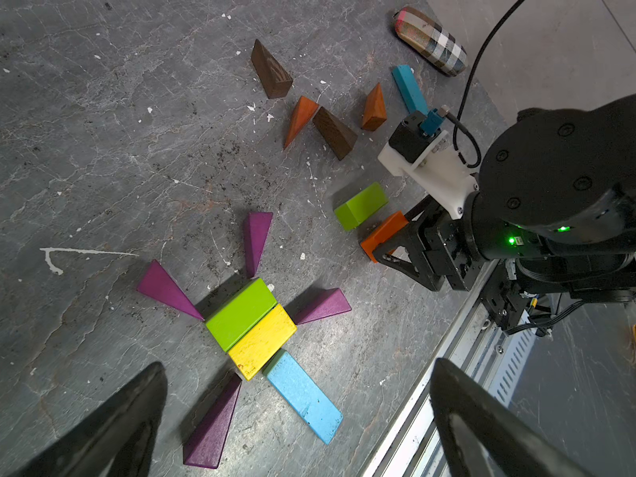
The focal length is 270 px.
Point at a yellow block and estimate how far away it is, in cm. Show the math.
Position in the image: (256, 348)
Opposite edges: (250, 329), (274, 353)
Apparent size = sqrt((274 - 250)^2 + (353 - 329)^2) = 34 px
Physical size: about 3.0 cm
Distance from the camera = focal length * physical size / apparent size = 270 * 3.0 / 34 = 23.8 cm
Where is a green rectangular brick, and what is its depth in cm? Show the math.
Position in the image: (234, 318)
Opposite edges: (229, 300), (253, 325)
Apparent size = sqrt((253 - 229)^2 + (325 - 300)^2) = 35 px
Physical size: about 3.0 cm
Distance from the camera = focal length * physical size / apparent size = 270 * 3.0 / 35 = 23.1 cm
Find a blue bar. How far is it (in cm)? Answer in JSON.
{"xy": [285, 373], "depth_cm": 25.0}
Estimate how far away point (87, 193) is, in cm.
23.7
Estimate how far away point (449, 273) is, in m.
0.24
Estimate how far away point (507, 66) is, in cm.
56.4
